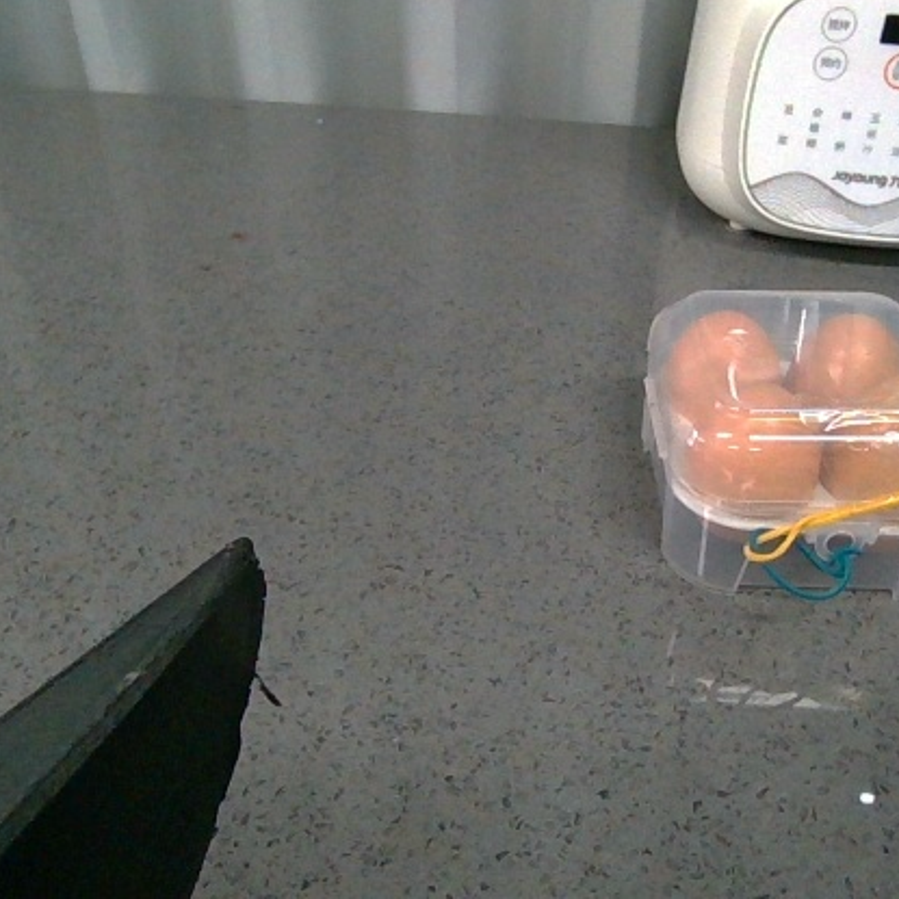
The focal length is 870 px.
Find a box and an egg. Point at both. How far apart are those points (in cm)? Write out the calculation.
Box: pixel (815, 438), depth ≈ 25.6 cm
Egg: pixel (752, 449), depth ≈ 25.6 cm
Gap in the image plane ≈ 1.9 cm
Depth gap = 25.6 - 25.6 = 0.0 cm
Straight-line distance = sqrt(gap in the image plane^2 + depth gap^2) = sqrt(1.9^2 + 0.0^2) = 1.9 cm
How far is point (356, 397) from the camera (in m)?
0.363
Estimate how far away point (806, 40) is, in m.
0.446
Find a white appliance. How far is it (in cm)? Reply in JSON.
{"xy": [887, 9], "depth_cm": 43.3}
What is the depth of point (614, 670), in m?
0.250
